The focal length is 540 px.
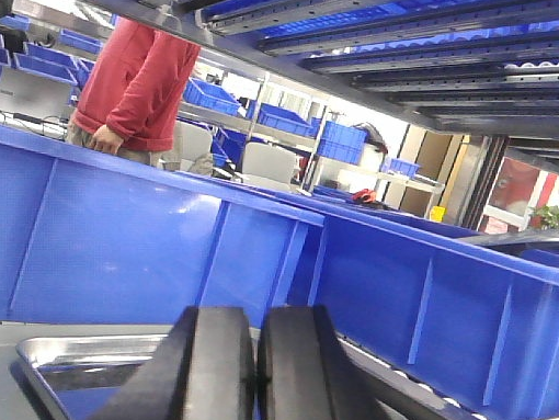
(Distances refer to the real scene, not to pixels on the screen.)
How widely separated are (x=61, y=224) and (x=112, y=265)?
69 mm

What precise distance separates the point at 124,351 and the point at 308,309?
41.8 centimetres

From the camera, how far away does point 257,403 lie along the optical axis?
94 mm

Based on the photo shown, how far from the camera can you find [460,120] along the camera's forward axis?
1115mm

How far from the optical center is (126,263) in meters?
0.556

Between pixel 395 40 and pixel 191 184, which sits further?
pixel 395 40

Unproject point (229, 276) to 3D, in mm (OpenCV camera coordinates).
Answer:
(-59, 79, 652)

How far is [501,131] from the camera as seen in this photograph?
1.092m

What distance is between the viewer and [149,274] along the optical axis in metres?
0.577

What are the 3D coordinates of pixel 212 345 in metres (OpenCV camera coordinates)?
(-0.012, 0.025, 0.101)

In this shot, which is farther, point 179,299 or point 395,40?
point 395,40

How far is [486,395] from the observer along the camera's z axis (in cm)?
60.2

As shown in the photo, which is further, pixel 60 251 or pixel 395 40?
pixel 395 40

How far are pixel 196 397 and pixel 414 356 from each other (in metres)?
0.617

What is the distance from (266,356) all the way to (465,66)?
936mm

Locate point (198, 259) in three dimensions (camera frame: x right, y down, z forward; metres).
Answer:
(-0.091, 0.056, 0.618)

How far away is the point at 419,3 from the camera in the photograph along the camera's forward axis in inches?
30.27

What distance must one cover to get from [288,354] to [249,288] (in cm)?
59.1

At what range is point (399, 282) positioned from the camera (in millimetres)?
695

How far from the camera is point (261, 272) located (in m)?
0.695

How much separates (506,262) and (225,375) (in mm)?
554
